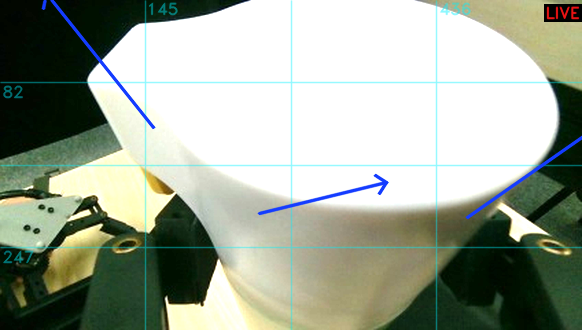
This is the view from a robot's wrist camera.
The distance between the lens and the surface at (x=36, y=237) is 9.3 inches.
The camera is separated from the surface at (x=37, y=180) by 14.4 inches.
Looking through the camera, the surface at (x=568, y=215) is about 48.4 inches away.
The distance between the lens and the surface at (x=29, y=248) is 9.1 inches.
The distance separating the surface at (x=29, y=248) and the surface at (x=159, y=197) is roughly 7.5 inches.
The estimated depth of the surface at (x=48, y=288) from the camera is 12.6 inches.
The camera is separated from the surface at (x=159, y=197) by 16.5 inches.
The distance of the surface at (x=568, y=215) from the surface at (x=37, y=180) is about 67.5 inches.
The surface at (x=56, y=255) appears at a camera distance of 13.7 inches.
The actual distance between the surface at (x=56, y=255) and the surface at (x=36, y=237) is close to 5.6 inches.
